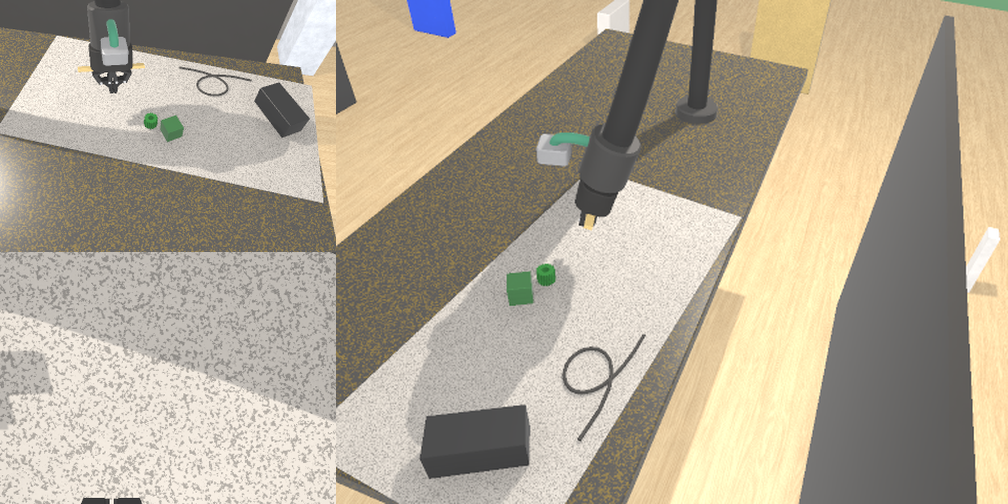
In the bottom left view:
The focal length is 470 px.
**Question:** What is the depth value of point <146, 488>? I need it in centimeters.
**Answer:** 16.9 cm

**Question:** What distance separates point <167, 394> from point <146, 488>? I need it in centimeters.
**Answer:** 3.4 cm

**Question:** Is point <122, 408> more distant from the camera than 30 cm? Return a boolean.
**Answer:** False

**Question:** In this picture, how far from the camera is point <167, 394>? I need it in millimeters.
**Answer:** 171 mm

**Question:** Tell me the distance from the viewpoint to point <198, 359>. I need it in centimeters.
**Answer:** 17.3 cm

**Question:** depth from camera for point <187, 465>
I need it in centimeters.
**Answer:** 17.1 cm

